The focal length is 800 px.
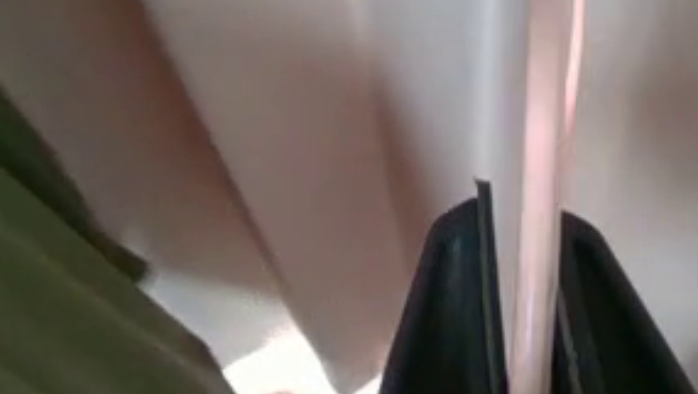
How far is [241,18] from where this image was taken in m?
0.461

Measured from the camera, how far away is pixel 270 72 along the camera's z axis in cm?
50.3

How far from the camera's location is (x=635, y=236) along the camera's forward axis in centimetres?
61.4

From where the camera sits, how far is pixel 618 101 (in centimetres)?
48.0

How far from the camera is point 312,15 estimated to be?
455 mm

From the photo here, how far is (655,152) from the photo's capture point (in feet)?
1.717

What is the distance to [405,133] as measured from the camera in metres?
0.549

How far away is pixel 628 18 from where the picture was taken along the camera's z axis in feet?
1.366

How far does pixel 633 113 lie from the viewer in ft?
1.610
